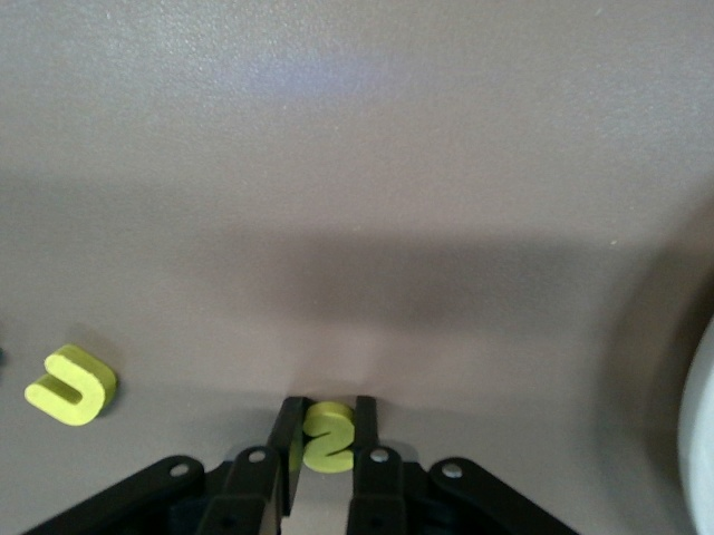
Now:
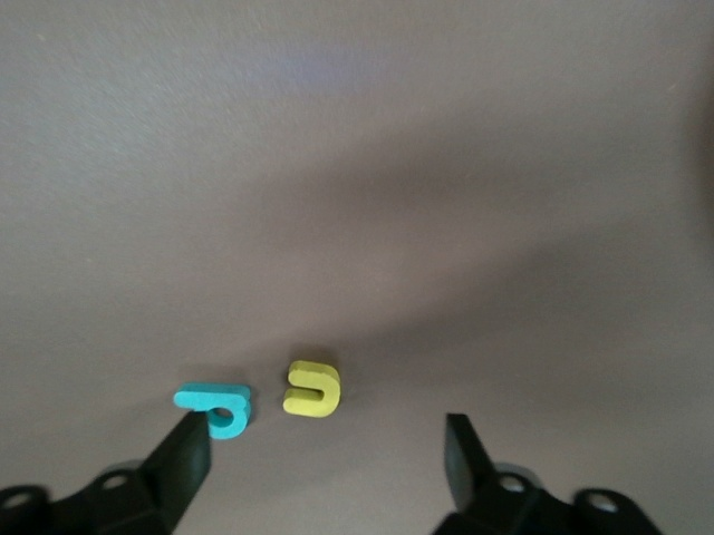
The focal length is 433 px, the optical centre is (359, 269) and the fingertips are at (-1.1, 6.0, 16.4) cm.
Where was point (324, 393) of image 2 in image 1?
[83, 398]
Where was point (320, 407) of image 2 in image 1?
[71, 412]
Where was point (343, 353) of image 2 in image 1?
[132, 361]
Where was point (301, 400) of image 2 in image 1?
[51, 394]
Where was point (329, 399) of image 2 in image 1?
[86, 407]
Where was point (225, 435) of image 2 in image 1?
out of view
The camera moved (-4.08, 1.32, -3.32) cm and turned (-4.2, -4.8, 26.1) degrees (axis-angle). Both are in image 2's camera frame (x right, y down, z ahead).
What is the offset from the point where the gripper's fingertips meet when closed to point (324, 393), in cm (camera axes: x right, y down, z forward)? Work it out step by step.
In image 1: (83, 398)
Lens distortion: small
With the camera's turn undone = (83, 398) rotated by (4.2, 4.8, -26.1) degrees = (208, 453)
Disparity in x = 208 - 324 = -116 px
Pixels from centre = 208 - 359 = -151 px
Depth = (focal length * move right - pixels from centre * move ahead) / disparity = (433 * (-4.08) - (-151) * (-3.32)) / (-116) = (-1766.64 - 501.32) / (-116) = -2267.96 / (-116) = 19.6 cm
Right of the camera = (x - centre x) * depth / focal length = (324 - 359) * 19.6 / 433 = -1.6 cm
Down from the camera = (y - centre y) * depth / focal length = (393 - 269) * 19.6 / 433 = 5.6 cm
Offset = (right, down, depth) - fingertips = (-1.6, 5.6, 19.6) - (-1.1, 6.0, 16.4) = (-0.5, -0.4, 3.2) cm
Between the fingers? no
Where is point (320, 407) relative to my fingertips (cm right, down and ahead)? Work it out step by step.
In image 1: (71, 412)
Lens distortion: small
With the camera's turn undone = (71, 412) rotated by (4.2, 4.8, -26.1) degrees = (204, 469)
Disparity in x = 204 - 320 = -116 px
Pixels from centre = 204 - 359 = -155 px
Depth = (focal length * move right - pixels from centre * move ahead) / disparity = (433 * (-4.08) - (-155) * (-3.32)) / (-116) = (-1766.64 - 514.6) / (-116) = -2281.24 / (-116) = 19.7 cm
Right of the camera = (x - centre x) * depth / focal length = (320 - 359) * 19.7 / 433 = -1.8 cm
Down from the camera = (y - centre y) * depth / focal length = (407 - 269) * 19.7 / 433 = 6.3 cm
Offset = (right, down, depth) - fingertips = (-1.8, 6.3, 19.7) - (-1.1, 6.0, 16.4) = (-0.7, 0.3, 3.3) cm
Between the fingers? no
